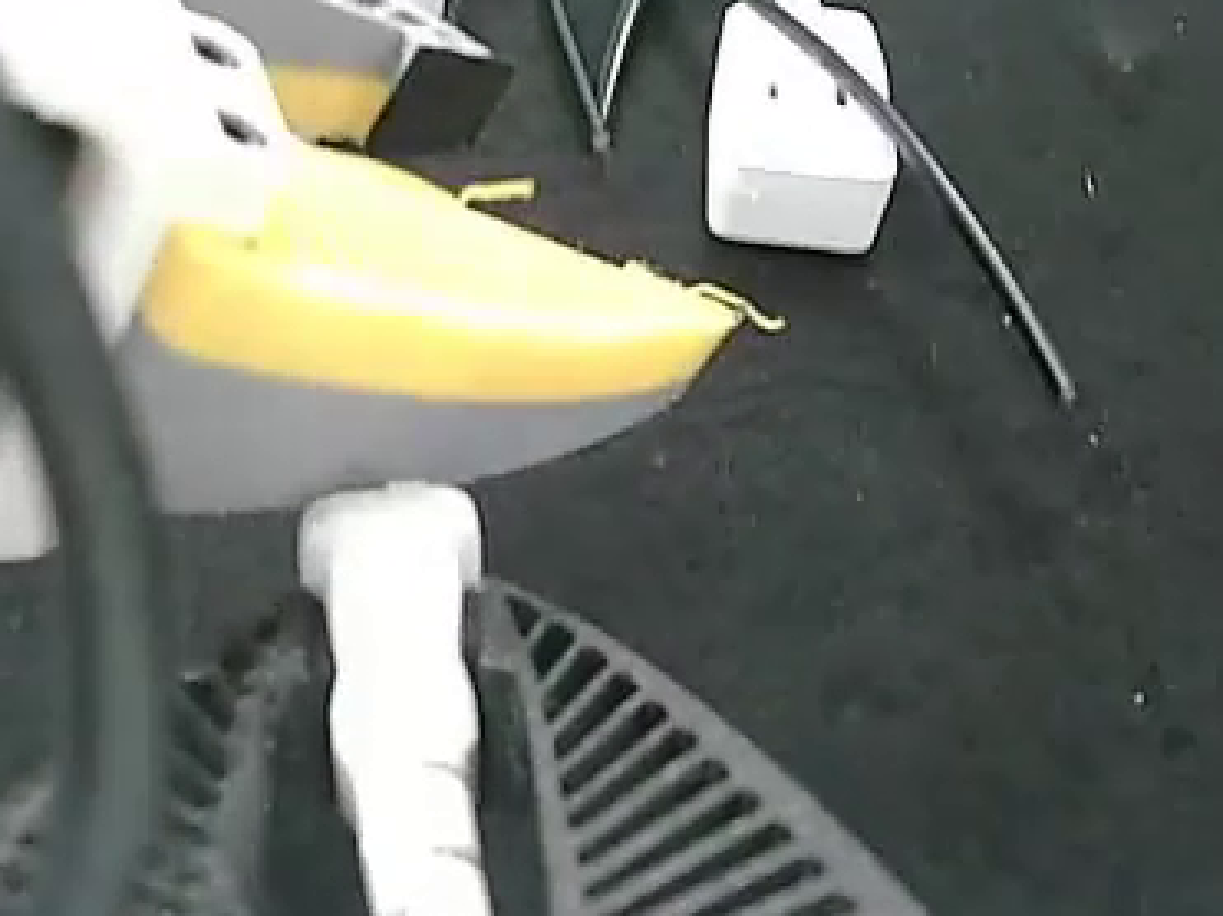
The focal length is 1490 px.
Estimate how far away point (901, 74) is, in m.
0.29
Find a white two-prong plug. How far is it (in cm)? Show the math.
Pixel: (397, 719)
Opposite edges: (334, 761), (479, 756)
Apparent size = sqrt((479 - 334)^2 + (761 - 756)^2) = 145 px
True size ≈ 1.1 cm
Depth = focal length * true size / apparent size = 1490 * 1.1 / 145 = 11.3 cm
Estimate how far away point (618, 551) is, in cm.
22.5
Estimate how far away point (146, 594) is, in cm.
6.4
